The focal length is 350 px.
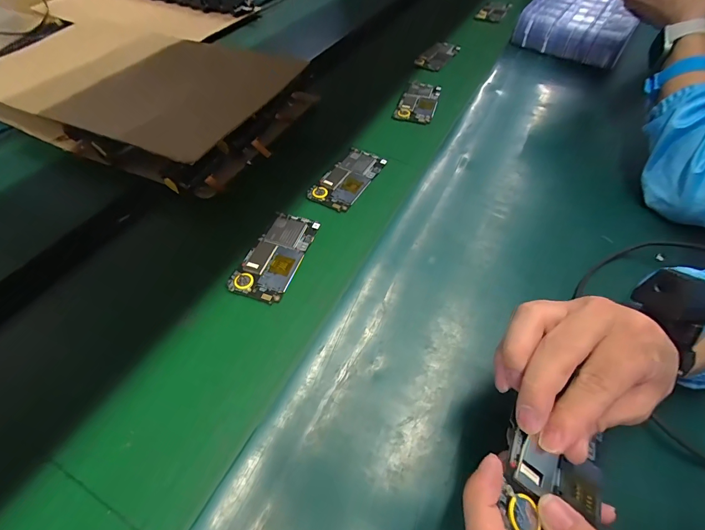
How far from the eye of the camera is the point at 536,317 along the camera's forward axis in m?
0.227

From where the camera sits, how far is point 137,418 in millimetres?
309

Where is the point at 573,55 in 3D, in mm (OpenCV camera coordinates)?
(436, -414, 696)

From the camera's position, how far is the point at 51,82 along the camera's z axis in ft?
2.261

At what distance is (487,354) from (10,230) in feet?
2.295

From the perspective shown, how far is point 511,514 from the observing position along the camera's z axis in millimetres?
184

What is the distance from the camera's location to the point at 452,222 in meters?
0.446

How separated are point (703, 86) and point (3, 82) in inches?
43.44

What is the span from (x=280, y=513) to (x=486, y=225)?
37.4cm

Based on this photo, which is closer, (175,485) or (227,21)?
(175,485)

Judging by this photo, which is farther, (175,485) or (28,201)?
(28,201)

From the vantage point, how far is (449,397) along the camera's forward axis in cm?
31.7

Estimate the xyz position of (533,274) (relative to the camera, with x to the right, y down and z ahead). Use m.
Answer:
(0.209, 0.011, 0.406)

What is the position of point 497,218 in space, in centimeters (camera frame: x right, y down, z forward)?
(18.6, -5.9, 45.3)

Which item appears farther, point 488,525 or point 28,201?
point 28,201

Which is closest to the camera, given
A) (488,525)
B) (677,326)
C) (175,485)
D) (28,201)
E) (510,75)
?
(488,525)

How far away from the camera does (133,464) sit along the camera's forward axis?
0.286 meters

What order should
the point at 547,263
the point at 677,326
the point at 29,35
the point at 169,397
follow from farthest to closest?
the point at 29,35 → the point at 547,263 → the point at 169,397 → the point at 677,326

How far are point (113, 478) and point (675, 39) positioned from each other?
2.534ft

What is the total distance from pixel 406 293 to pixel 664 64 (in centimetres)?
47.2

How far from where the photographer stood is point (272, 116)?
22.38 inches

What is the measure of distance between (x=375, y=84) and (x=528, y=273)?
981mm

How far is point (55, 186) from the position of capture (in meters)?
0.560
